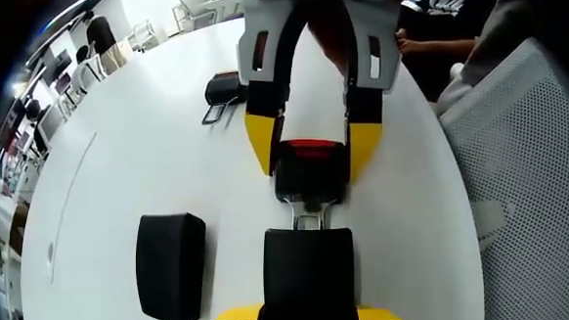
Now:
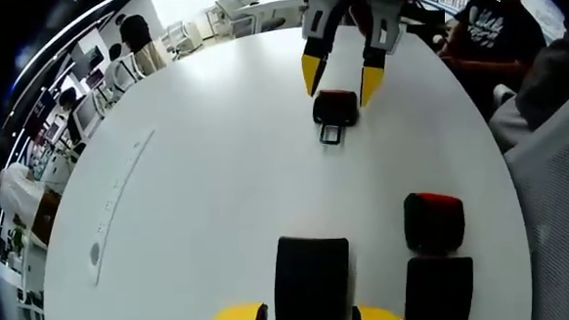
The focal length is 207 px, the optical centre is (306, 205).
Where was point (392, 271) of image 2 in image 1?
[255, 253]
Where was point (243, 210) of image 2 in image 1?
[138, 197]
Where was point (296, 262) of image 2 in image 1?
[147, 238]
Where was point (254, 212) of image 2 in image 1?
[145, 197]
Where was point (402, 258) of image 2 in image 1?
hidden
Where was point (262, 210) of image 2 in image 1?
[150, 195]
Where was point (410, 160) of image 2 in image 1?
[298, 129]
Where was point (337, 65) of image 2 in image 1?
hidden
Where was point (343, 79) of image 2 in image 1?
hidden
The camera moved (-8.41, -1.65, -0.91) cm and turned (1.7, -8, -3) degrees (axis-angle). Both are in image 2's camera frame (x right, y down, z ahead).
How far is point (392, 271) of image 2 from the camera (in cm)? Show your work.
Same point in image 1: (255, 253)
Lens distortion: too large to triangulate
Depth ≈ 14.6 cm
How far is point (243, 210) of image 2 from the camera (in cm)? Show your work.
Same point in image 1: (138, 197)
Lens distortion: too large to triangulate
Depth ≈ 18.5 cm
